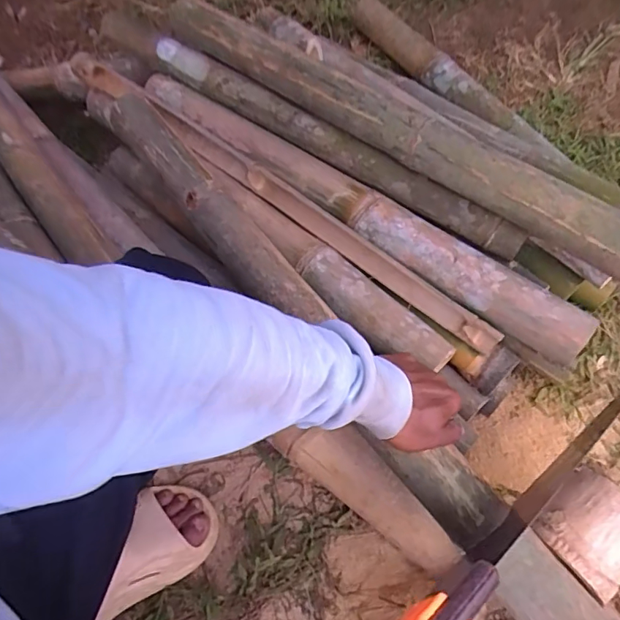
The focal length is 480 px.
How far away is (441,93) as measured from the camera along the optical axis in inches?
31.14

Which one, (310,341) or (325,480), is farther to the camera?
(325,480)

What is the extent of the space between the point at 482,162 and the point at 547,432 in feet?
1.144

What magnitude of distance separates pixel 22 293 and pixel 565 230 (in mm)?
492

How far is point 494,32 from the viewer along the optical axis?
0.849m

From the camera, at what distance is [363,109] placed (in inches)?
22.26

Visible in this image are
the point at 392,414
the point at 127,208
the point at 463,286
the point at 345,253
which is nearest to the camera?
the point at 392,414

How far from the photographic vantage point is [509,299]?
52.9 cm

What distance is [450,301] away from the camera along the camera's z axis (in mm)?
553

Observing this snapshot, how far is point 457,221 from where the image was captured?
57.8 cm

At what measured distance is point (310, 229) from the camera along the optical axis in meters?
0.621

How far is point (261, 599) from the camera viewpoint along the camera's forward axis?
1.887ft

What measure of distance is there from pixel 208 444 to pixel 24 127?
667mm

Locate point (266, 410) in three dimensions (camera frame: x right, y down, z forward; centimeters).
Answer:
(-3.3, 7.7, 37.0)

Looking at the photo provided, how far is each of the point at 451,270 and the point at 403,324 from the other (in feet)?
0.279

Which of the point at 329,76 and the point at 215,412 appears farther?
the point at 329,76

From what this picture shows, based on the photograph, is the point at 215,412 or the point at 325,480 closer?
the point at 215,412

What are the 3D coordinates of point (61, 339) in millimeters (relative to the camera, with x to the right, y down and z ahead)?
(-127, 15, 245)

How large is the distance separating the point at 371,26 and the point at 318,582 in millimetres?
835

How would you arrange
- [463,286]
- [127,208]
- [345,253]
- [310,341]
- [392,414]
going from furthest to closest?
[127,208], [345,253], [463,286], [392,414], [310,341]

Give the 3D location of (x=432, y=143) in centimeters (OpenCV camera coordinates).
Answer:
(13.9, -18.8, 54.4)

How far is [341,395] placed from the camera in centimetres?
38.7

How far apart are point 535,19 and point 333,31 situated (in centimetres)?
35.8
